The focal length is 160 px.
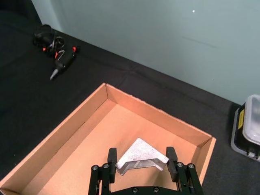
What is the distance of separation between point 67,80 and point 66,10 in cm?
65.6

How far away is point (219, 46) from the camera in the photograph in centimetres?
51.7

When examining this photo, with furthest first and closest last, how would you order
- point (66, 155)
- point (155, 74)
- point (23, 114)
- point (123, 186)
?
point (155, 74), point (23, 114), point (66, 155), point (123, 186)

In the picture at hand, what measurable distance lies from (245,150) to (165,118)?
129 millimetres

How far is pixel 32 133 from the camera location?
0.266m

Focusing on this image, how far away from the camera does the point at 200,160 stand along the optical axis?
223 millimetres

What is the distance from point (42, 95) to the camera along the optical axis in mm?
318

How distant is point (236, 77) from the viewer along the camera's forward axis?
0.554 meters

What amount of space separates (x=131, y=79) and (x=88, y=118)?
12.8 cm

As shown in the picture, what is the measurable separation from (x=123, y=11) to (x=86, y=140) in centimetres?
55.8

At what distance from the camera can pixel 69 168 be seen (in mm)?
231

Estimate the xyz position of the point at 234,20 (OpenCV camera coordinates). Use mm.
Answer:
(299, -219, 450)

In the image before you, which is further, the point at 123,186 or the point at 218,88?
the point at 218,88

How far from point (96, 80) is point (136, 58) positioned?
0.452m

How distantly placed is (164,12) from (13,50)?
1.549 feet

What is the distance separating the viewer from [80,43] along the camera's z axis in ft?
1.417

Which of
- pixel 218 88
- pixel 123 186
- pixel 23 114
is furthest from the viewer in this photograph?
pixel 218 88

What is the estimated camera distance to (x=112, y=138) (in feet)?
0.863

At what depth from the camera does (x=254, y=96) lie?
10.52 inches

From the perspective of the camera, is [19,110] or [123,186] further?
[19,110]

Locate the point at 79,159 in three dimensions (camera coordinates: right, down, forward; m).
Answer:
(-0.075, 0.093, 0.239)

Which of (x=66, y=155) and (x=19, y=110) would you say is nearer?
(x=66, y=155)

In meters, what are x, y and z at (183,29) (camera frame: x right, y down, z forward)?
(0.185, -0.236, 0.545)
